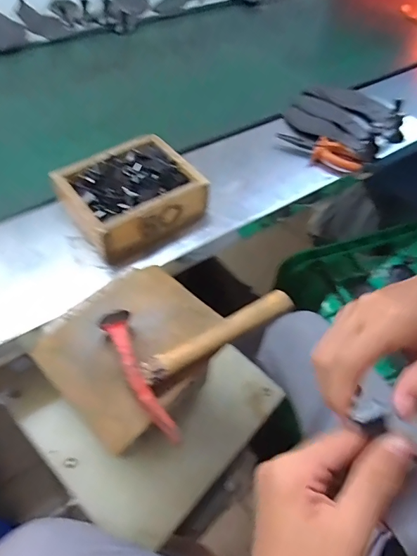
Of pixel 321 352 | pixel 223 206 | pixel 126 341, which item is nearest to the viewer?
pixel 321 352

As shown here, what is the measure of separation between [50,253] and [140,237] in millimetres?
131

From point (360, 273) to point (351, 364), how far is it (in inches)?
24.24

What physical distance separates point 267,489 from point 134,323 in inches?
10.64

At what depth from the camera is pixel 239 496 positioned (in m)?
1.11

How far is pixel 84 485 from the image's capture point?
49.5 centimetres

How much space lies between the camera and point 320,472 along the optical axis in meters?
0.23

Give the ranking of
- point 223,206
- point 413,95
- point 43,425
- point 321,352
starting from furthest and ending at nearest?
point 413,95
point 223,206
point 43,425
point 321,352

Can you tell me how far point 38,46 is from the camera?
0.97 metres

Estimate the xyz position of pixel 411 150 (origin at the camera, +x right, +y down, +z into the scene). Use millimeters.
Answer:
(406, -256, 790)

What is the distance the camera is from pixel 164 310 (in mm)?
472

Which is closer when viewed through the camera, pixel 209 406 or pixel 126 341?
pixel 126 341

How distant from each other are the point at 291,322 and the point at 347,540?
1.710 feet

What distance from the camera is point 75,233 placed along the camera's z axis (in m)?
0.58

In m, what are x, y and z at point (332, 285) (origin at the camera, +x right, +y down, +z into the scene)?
(0.255, 0.015, 0.819)

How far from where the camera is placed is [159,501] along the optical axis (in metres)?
0.50

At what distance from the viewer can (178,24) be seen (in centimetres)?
98.7

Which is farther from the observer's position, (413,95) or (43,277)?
(413,95)

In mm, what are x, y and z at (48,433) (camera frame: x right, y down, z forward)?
(-206, 199, 520)

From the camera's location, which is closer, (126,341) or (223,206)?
(126,341)

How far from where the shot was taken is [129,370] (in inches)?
15.81

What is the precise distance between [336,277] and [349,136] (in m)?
0.28

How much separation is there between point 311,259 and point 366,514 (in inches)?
25.95
